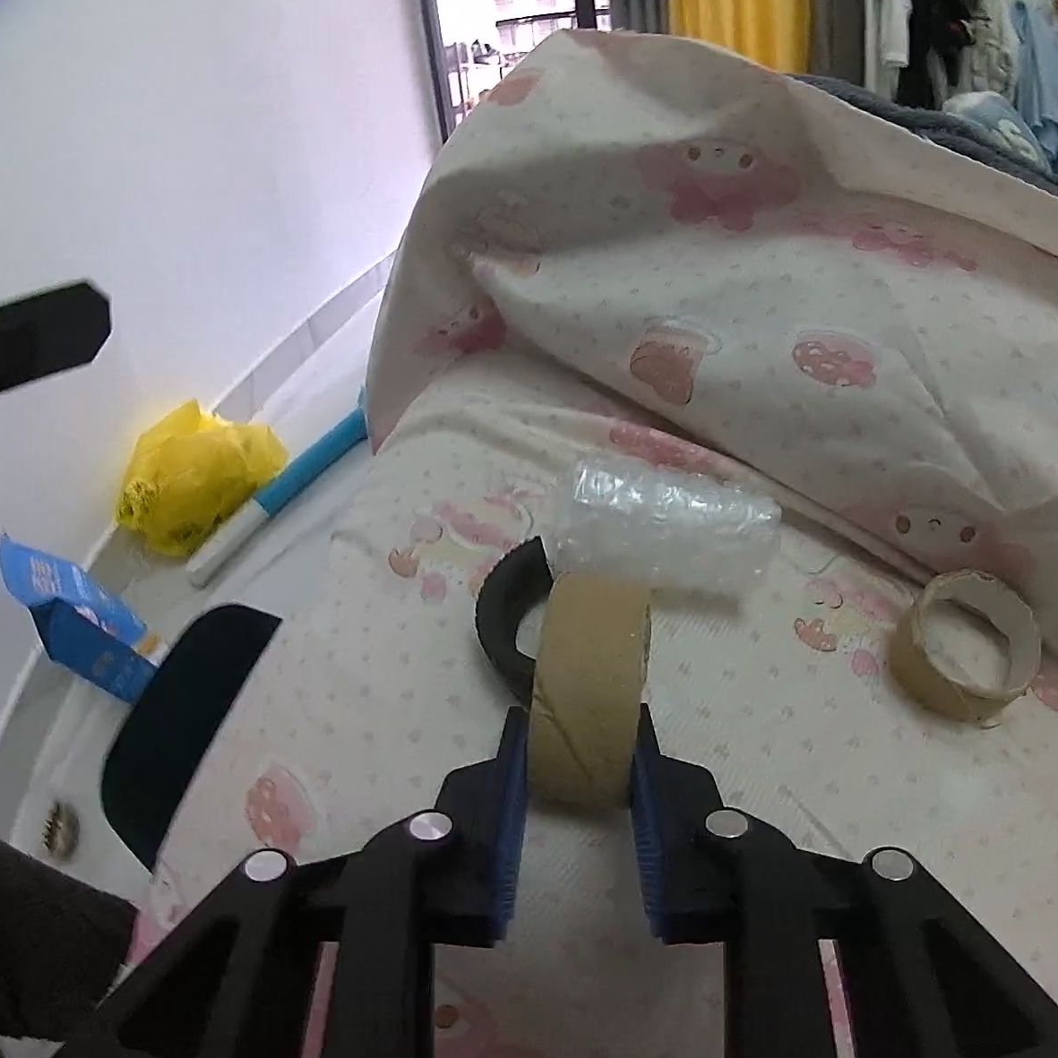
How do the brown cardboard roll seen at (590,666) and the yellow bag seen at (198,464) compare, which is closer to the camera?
the brown cardboard roll
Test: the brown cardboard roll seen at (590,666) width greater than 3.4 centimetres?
no
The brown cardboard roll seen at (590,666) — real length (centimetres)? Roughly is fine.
5 centimetres
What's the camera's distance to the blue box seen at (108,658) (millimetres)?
522 millimetres
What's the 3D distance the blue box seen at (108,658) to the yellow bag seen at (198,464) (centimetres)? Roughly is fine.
40 centimetres
